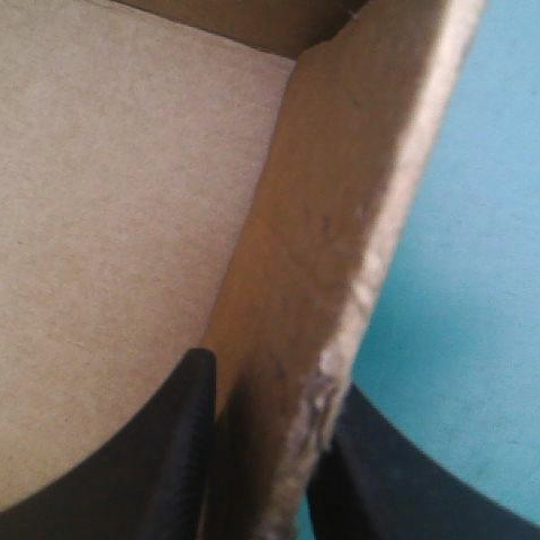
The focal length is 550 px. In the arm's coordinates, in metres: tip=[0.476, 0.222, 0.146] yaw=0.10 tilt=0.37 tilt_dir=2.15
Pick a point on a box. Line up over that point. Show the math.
Box: pixel (144, 180)
Going straight down, the gripper lands at: (258, 390)
Offset right in the image ≈ -0.048 m
Offset up in the image ≈ 0.050 m
Image right, in the arm's axes = (cos(yaw), sin(yaw)) = (cos(0.10), sin(0.10)) = (0.995, 0.100)
Image up, in the arm's axes = (-sin(yaw), cos(yaw)) = (-0.100, 0.995)
Move = offset right * image right + offset up * image up = -0.048 * (0.995, 0.100) + 0.050 * (-0.100, 0.995) = (-0.053, 0.045) m
Target = tip + move = (0.476, 0.222) + (-0.053, 0.045) = (0.423, 0.267) m
Length of the move = sqrt((-0.053)^2 + 0.045^2) = 0.070 m
Lined up before moving (within 0.02 m)? 0.070 >= 0.02, so no
